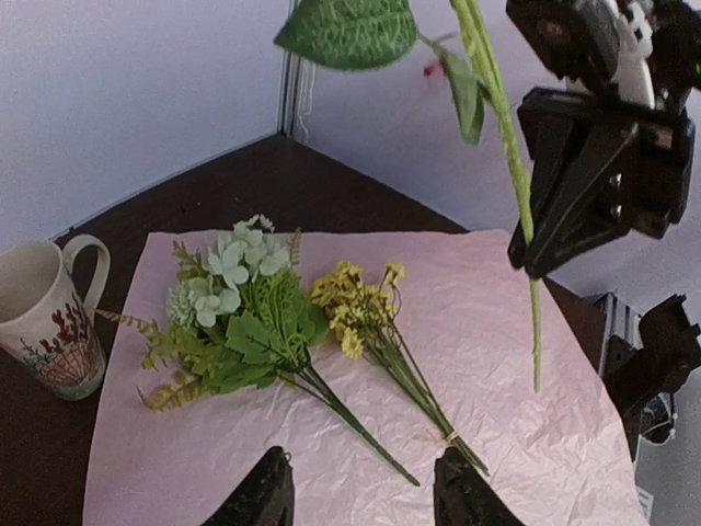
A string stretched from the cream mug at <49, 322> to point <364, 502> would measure 289 millimeters.
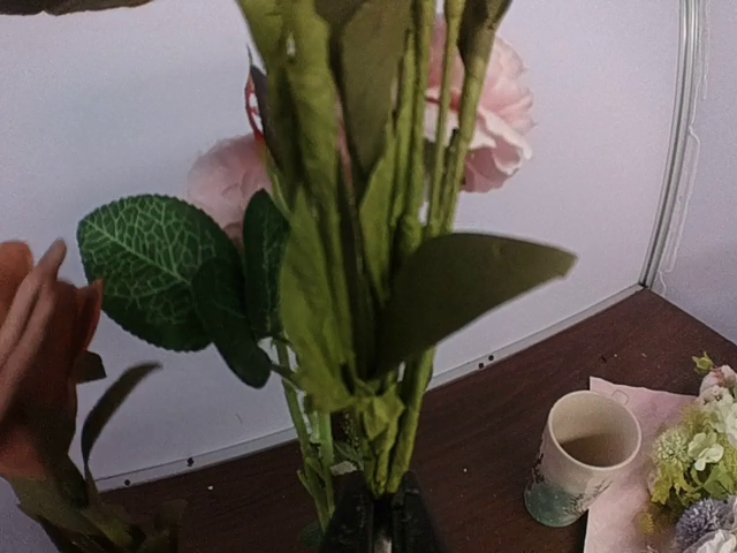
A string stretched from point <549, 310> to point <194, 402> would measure 571 millimeters.
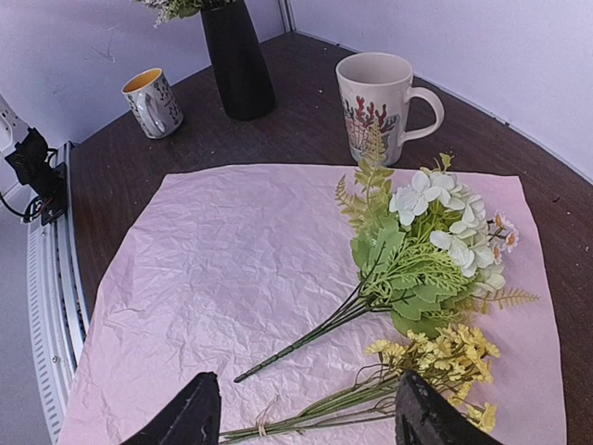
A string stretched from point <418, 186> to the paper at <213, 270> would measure 246 millimeters.
